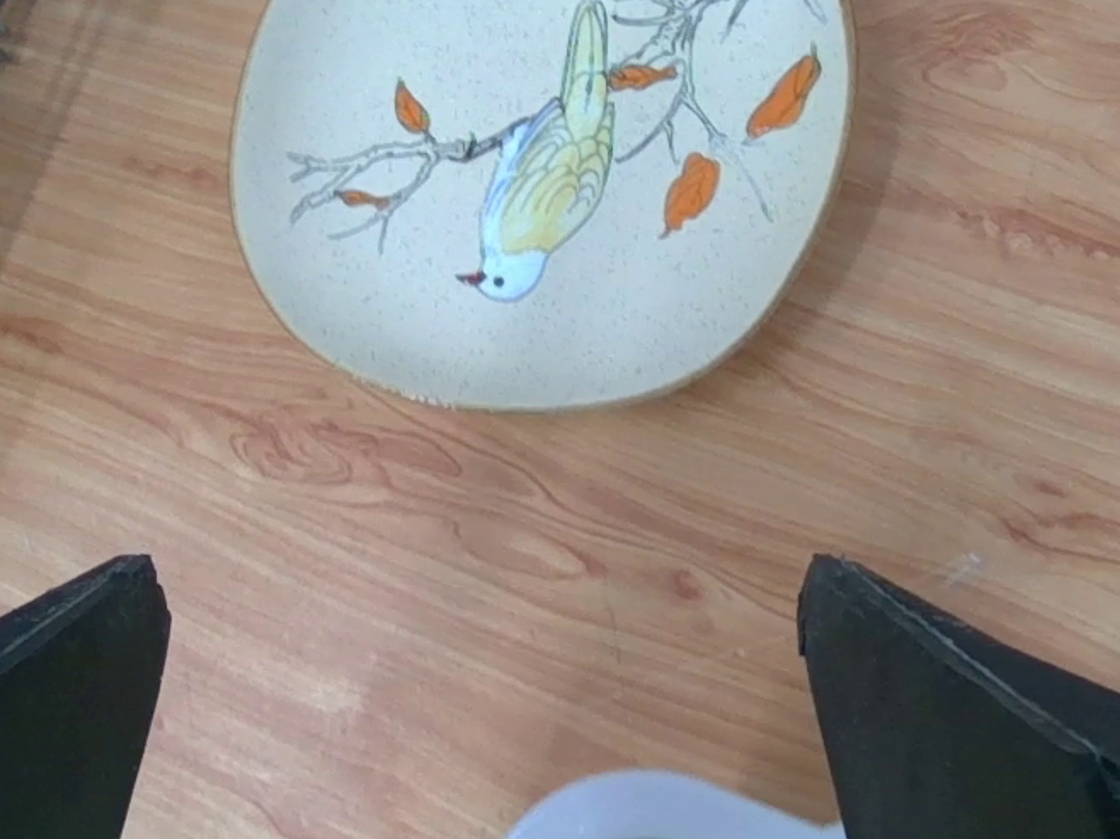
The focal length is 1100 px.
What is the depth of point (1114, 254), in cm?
31.9
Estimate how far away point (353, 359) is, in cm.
34.6
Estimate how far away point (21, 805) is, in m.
0.106
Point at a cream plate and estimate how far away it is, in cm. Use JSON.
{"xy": [538, 130], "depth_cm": 36.0}
